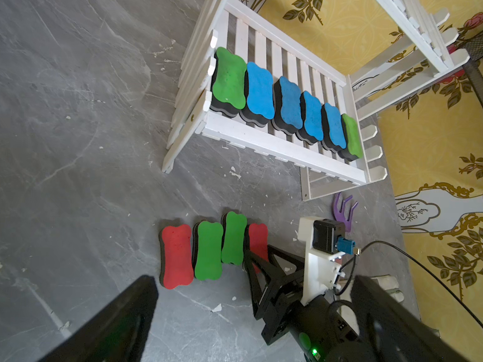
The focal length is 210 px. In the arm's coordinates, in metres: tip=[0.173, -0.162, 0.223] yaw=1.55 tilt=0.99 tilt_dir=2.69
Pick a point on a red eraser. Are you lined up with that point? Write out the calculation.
Red eraser: at (175, 236)
Where the gripper would land if it went straight down: (157, 270)
Gap right in the image ~ 0.012 m
Gap up in the image ~ 0.039 m
Image right, in the arm's axes = (cos(yaw), sin(yaw)) = (cos(1.55), sin(1.55)) = (0.021, 1.000)
Image up, in the arm's axes = (-sin(yaw), cos(yaw)) = (-1.000, 0.021)
Move = gap right * image right + gap up * image up = 0.012 * (0.021, 1.000) + 0.039 * (-1.000, 0.021) = (-0.039, 0.013) m
Target = tip + move = (0.173, -0.162) + (-0.039, 0.013) = (0.134, -0.149) m
Length of the move = sqrt((-0.039)**2 + 0.013**2) = 0.041 m
Lined up (within 0.02 m)? 0.041 >= 0.02, so no
